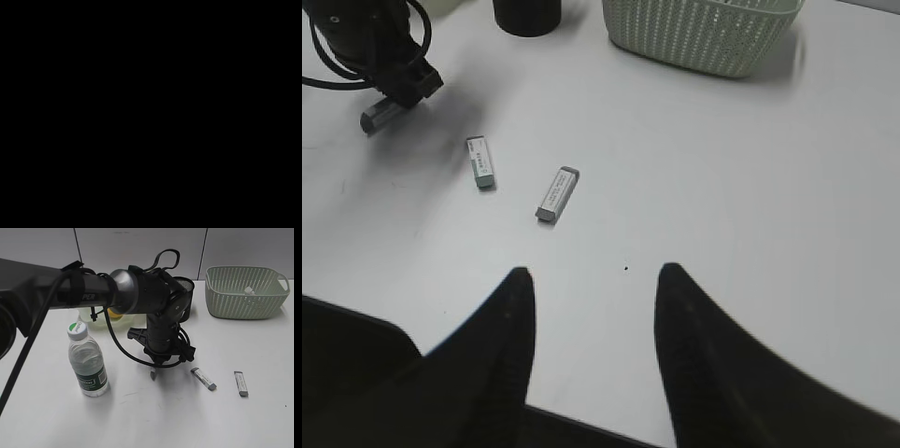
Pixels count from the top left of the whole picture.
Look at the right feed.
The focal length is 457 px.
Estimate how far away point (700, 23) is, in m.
0.435
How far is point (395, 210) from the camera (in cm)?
37.2
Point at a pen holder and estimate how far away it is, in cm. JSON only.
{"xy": [527, 15], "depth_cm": 49.0}
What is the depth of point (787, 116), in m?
0.464
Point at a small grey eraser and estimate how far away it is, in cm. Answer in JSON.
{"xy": [380, 114], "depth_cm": 40.3}
